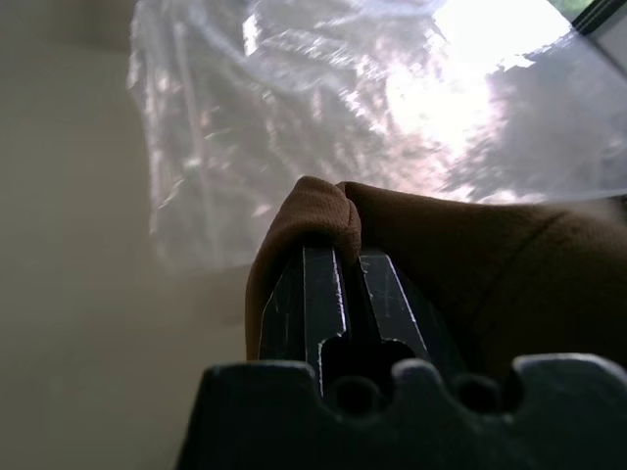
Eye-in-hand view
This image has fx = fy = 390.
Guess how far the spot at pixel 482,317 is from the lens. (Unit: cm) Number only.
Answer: 8.2
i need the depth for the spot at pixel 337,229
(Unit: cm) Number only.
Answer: 8.5
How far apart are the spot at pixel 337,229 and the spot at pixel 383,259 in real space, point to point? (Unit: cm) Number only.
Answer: 1.2
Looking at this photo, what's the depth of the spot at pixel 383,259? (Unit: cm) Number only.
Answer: 8.1
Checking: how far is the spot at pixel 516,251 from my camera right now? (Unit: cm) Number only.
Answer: 8.2
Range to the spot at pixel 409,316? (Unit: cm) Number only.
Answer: 6.7
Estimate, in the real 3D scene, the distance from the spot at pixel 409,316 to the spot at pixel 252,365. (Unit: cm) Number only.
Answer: 2.8
